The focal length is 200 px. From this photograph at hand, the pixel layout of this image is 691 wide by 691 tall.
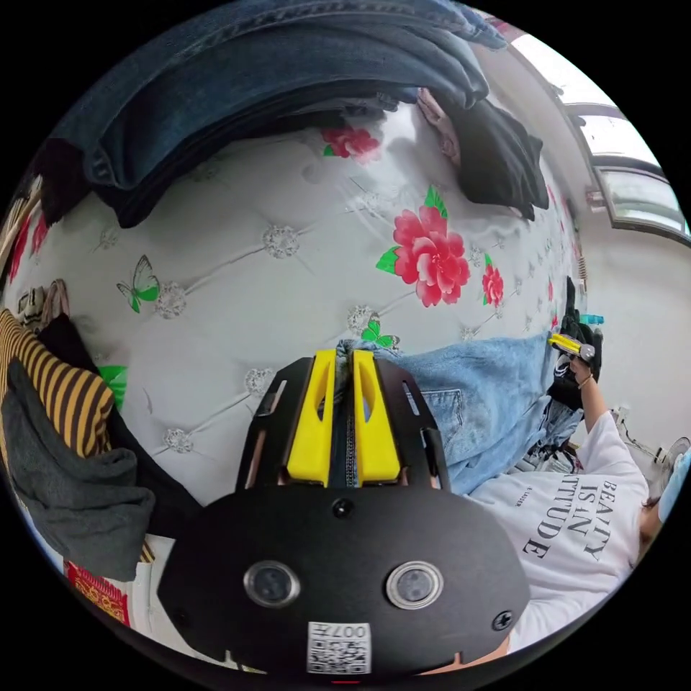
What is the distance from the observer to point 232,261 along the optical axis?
153mm

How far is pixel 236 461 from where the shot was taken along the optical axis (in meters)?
0.18

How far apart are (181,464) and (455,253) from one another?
44.5 cm

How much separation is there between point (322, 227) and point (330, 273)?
0.05 metres

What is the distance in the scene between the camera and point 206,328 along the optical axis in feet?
0.51

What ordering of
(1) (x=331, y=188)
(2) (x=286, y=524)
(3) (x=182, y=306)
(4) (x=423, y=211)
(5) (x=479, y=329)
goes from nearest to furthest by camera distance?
(2) (x=286, y=524)
(3) (x=182, y=306)
(1) (x=331, y=188)
(4) (x=423, y=211)
(5) (x=479, y=329)

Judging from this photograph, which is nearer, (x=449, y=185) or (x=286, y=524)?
(x=286, y=524)

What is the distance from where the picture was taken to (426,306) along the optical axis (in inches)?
9.54

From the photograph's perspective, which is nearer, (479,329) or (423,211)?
(423,211)

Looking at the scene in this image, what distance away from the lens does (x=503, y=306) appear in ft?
1.04

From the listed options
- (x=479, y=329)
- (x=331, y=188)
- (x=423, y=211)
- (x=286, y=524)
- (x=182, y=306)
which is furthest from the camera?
(x=479, y=329)

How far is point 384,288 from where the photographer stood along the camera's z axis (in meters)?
0.22

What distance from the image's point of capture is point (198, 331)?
15.2cm

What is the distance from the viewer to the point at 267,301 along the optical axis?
0.567 feet

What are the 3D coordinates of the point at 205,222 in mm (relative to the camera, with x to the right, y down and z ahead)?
(-130, -118, 134)

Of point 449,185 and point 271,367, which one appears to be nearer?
point 271,367

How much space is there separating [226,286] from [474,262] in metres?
0.34

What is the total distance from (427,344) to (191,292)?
0.27 metres

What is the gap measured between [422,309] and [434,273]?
53 millimetres

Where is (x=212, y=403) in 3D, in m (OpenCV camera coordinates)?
(-0.131, 0.050, 0.166)

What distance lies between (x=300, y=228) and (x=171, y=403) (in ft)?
0.70

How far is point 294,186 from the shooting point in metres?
0.16

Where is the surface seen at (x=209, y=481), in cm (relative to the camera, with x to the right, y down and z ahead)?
(-16.1, 15.0, 17.2)
